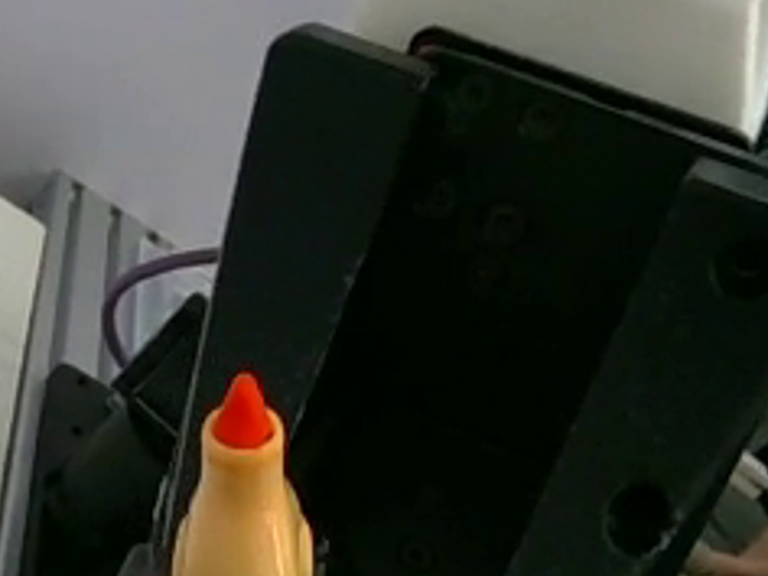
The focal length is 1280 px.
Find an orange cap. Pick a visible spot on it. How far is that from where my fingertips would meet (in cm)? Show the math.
Where the fingertips would meet: at (241, 575), depth ≈ 14.9 cm
Orange cap: at (242, 554), depth ≈ 12.1 cm
Forward = object depth - fingertip depth = 12.1 - 14.9 = -2.8 cm
Right of the fingertips ≈ 0.0 cm
Down from the fingertips ≈ -0.5 cm
Total distance = sqrt(forward^2 + right^2 + down^2) = sqrt((-2.8)^2 + 0.0^2 + (-0.5)^2) = 2.8 cm
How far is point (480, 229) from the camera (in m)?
0.17
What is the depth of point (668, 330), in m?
0.16
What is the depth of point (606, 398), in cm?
15.9
